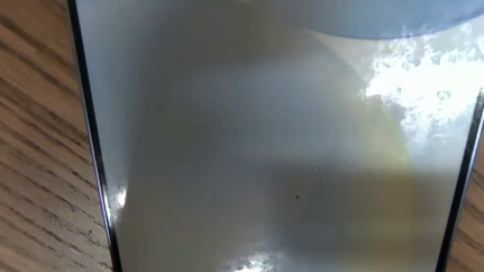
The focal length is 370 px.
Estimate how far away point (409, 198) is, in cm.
7.7
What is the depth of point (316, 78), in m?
0.069
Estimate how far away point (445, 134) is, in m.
0.073
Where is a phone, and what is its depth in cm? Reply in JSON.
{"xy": [285, 85], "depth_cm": 6.9}
